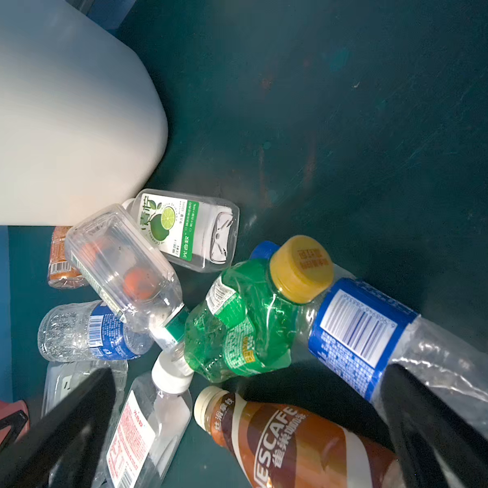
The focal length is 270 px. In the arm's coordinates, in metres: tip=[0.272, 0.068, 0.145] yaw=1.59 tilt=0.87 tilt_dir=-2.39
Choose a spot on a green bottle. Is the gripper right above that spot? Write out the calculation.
Green bottle: at (240, 327)
Spot straight below the gripper: (324, 335)
Offset right in the picture ≈ -0.057 m
Offset up in the picture ≈ -0.002 m
Picture right, in the arm's axes = (cos(yaw), sin(yaw)) = (cos(1.59), sin(1.59)) = (-0.019, 1.000)
Picture up, in the arm's axes = (-sin(yaw), cos(yaw)) = (-1.000, -0.019)
Move = offset right · picture right + offset up · picture up = -0.057 · (-0.019, 1.000) + (-0.002) · (-1.000, -0.019) = (0.003, -0.057) m
New position = tip + move = (0.272, 0.068) + (0.003, -0.057) = (0.275, 0.011) m
Length of the move = √(0.003² + (-0.057)²) = 0.057 m
Lined up (within 0.02 m)? 0.057 ≥ 0.02, so no
